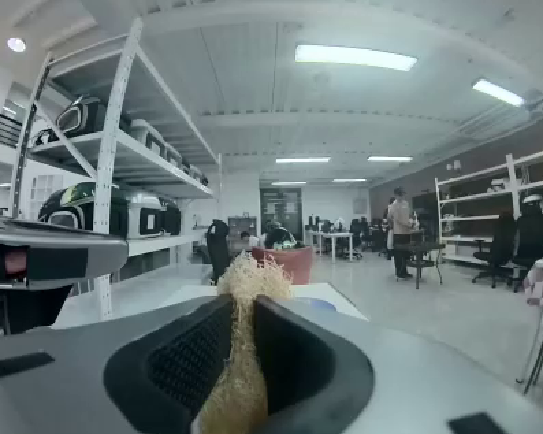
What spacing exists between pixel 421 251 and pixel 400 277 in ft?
2.205

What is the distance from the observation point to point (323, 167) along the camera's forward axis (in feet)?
18.460

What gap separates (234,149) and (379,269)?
420.9cm

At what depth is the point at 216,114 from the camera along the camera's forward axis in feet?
9.922

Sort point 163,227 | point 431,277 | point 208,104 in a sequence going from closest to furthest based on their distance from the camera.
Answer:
point 163,227, point 208,104, point 431,277

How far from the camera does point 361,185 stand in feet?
19.854

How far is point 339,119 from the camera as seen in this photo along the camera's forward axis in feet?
10.237

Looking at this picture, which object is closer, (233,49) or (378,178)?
(233,49)

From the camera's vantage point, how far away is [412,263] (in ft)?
10.742

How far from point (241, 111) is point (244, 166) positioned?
238.2 centimetres

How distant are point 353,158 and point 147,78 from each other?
5223 millimetres

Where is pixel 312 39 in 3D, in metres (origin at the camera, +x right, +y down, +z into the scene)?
(0.457, -1.738, 1.632)

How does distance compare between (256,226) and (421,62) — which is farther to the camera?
(256,226)

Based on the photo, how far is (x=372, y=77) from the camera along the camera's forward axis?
7.258 feet

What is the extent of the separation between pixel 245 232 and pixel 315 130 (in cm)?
330.4

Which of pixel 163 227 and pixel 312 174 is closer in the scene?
pixel 163 227

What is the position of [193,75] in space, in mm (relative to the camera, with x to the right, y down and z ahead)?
(-912, -1697, 2050)

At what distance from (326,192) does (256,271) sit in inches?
242.69

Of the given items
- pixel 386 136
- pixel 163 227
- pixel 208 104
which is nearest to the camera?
pixel 163 227

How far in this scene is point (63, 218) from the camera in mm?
533

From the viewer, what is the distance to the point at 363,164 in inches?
211.45

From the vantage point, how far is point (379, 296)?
2847 millimetres

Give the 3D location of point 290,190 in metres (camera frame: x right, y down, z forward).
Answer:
(0.560, -0.745, 5.985)
